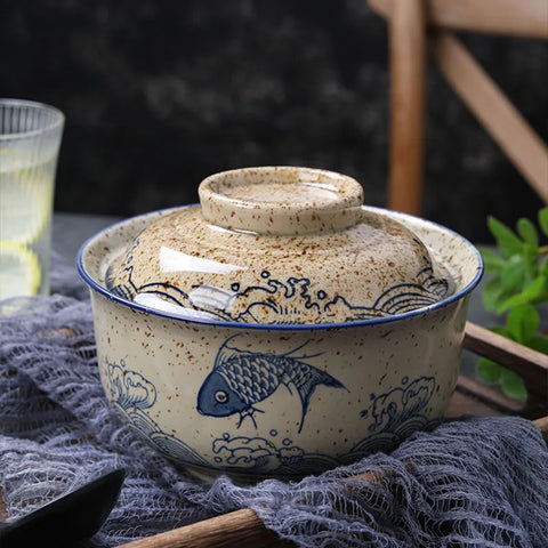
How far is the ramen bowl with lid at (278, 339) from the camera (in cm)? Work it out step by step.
Edge pixels: (77, 268), (482, 268)
Physical span: about 15.8 cm
Span in the image = 482 - 77 = 405 px
Focal length: about 1630 px
Distance = focal length * physical span / span in the image = 1630 * 15.8 / 405 = 63.6 cm
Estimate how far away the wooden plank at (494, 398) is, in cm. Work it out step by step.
Edge pixels: (457, 382), (522, 413)
Physical span: about 3.4 cm
Span in the image = sqrt((522 - 457)^2 + (413 - 382)^2) = 72 px
Distance = focal length * physical span / span in the image = 1630 * 3.4 / 72 = 77.0 cm
